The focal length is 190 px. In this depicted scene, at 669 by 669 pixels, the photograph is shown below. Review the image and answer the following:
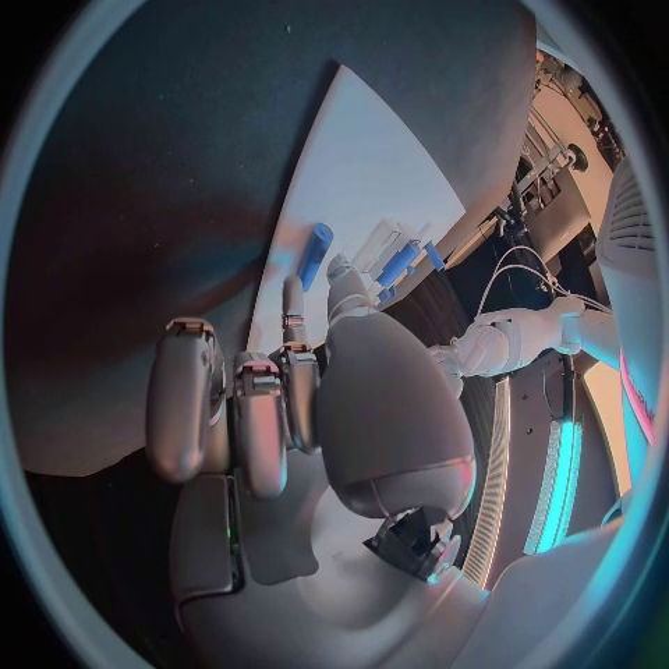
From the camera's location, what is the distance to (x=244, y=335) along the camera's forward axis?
0.187 metres

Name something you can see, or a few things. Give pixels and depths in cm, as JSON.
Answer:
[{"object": "peg", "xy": [315, 254], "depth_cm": 12.5}]

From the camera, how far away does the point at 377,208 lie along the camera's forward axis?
14.4cm

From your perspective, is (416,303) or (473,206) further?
(416,303)

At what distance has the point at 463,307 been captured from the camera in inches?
95.85

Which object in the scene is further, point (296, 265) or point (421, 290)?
point (421, 290)

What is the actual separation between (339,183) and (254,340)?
6.48 inches

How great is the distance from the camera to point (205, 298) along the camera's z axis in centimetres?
11.2

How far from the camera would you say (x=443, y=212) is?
233mm

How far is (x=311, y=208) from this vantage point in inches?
4.22

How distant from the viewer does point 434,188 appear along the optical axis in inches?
6.45

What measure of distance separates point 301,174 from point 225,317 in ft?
0.356

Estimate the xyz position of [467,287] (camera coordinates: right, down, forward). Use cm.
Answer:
(205.6, -54.7, 232.5)

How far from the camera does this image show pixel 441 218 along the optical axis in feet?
0.801

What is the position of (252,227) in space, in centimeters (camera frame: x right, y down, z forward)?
(-4.4, -4.9, 9.6)

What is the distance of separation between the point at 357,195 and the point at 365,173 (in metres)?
0.016

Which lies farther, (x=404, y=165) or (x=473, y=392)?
(x=473, y=392)

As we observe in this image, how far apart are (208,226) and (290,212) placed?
0.154 ft
